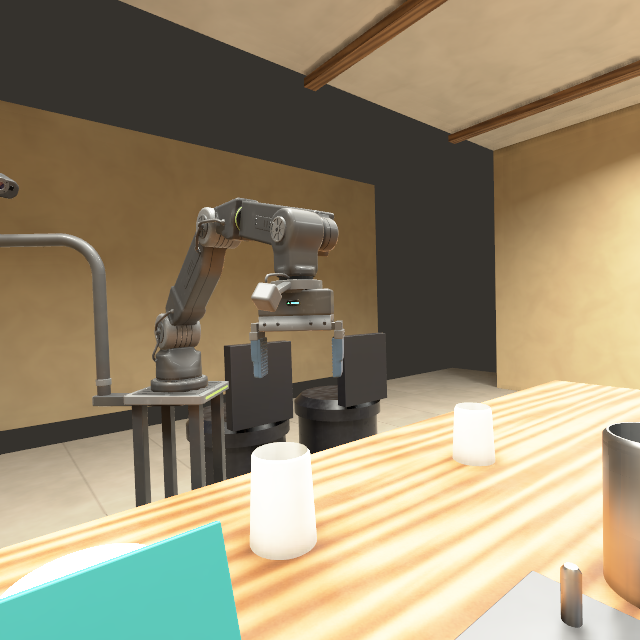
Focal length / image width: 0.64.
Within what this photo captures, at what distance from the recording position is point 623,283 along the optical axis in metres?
4.247

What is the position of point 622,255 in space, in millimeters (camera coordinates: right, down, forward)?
(3067, -654, 4243)

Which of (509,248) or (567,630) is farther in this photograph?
(509,248)

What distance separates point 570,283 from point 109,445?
4.884 m

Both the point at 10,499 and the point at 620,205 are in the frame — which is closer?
the point at 10,499

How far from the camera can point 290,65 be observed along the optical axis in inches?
129.37

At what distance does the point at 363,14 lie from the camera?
2.734 m

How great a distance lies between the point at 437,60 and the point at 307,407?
2.892 meters

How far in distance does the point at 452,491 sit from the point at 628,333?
456.2 centimetres

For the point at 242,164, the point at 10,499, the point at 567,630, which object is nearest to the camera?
the point at 567,630

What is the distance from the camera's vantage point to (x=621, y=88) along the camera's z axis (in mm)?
3793

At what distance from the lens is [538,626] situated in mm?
394

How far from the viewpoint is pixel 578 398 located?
4.429ft

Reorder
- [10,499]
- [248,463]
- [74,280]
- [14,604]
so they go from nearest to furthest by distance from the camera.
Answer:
[14,604] → [248,463] → [10,499] → [74,280]

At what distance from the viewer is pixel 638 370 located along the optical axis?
164.52 inches

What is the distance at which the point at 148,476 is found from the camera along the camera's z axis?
0.980 m

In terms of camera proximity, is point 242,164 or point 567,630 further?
point 242,164

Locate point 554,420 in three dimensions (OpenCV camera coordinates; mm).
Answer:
(622, 267, 1110)

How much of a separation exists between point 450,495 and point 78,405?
4.662m

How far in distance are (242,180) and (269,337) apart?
2.149 meters

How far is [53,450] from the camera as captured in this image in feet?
11.110

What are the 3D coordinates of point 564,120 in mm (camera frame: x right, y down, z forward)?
(2591, -2114, 4435)

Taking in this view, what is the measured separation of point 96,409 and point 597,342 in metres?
5.408
